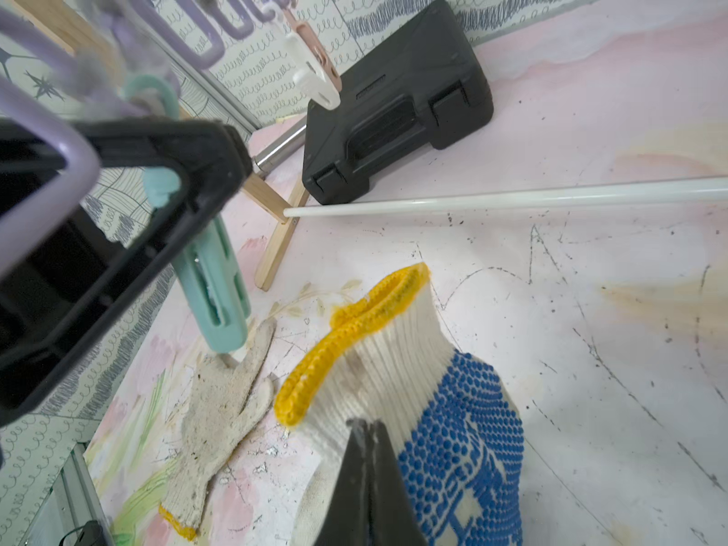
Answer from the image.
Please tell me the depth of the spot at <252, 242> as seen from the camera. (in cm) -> about 52.4 centimetres
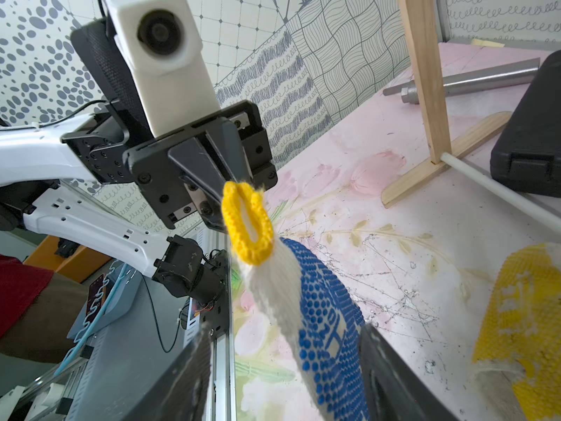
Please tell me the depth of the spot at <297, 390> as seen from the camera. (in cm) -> about 31.8 centimetres
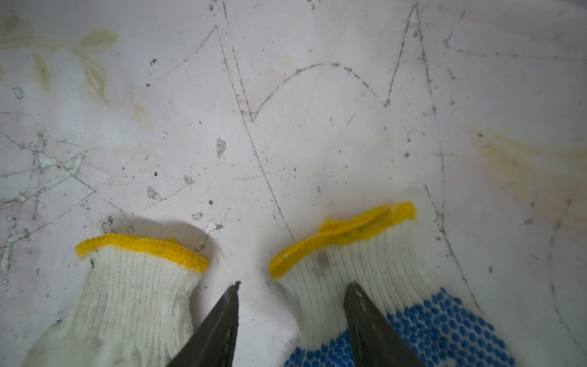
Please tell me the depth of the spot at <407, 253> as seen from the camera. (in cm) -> about 9.9 centimetres
